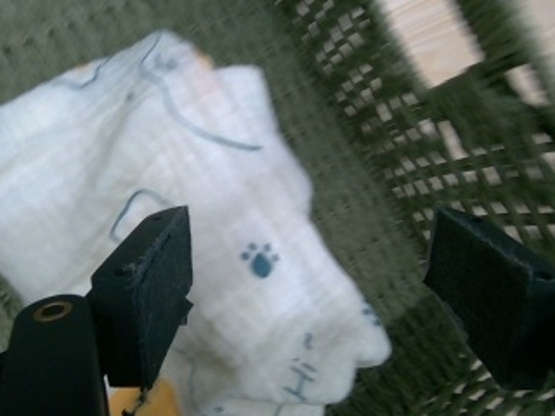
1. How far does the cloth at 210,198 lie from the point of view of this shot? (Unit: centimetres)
14.8 centimetres.
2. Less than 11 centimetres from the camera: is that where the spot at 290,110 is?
No.
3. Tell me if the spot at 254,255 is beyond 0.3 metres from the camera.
No.
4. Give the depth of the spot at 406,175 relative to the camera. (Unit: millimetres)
190 millimetres.
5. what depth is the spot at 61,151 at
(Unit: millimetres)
149 millimetres.
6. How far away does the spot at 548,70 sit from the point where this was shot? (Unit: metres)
0.116 metres.
